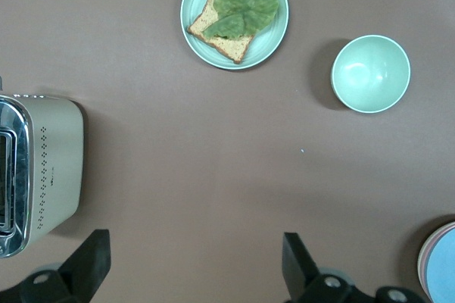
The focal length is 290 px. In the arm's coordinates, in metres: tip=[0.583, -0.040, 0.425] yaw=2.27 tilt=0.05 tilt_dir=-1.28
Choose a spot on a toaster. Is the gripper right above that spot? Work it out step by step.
Toaster: at (26, 137)
Where the gripper would land: (219, 153)
Error right in the picture ≈ -0.276 m
Error up in the picture ≈ 0.051 m
Picture right, in the arm's axes = (cos(yaw), sin(yaw)) = (cos(2.27), sin(2.27)) = (-0.644, 0.765)
Picture up, in the arm's axes = (-sin(yaw), cos(yaw)) = (-0.765, -0.644)
Move = error right × picture right + error up × picture up = -0.276 × (-0.644, 0.765) + 0.051 × (-0.765, -0.644) = (0.139, -0.244) m
Target = tip + move = (0.583, -0.040) + (0.139, -0.244) = (0.722, -0.284) m
Distance to move = √(0.139² + (-0.244)²) = 0.281 m
Lined up (within 0.02 m)? 0.281 ≥ 0.02, so no
